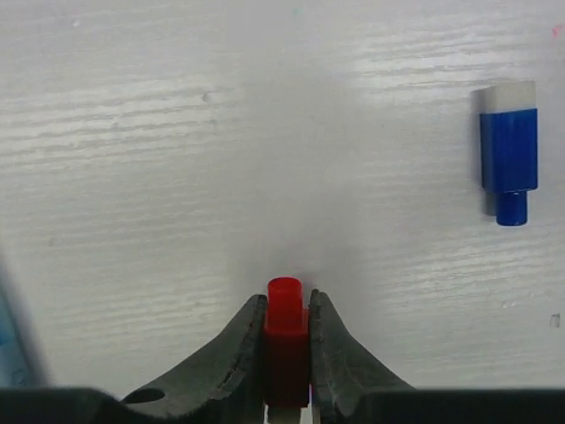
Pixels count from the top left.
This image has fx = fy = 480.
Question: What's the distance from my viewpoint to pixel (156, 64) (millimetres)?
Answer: 142mm

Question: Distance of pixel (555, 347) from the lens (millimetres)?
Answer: 153mm

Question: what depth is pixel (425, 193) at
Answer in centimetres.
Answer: 14.5cm

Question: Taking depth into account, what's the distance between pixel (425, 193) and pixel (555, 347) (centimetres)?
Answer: 7.1cm

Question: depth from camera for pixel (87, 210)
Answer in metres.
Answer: 0.150m

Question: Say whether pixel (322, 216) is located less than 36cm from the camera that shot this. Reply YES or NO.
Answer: YES

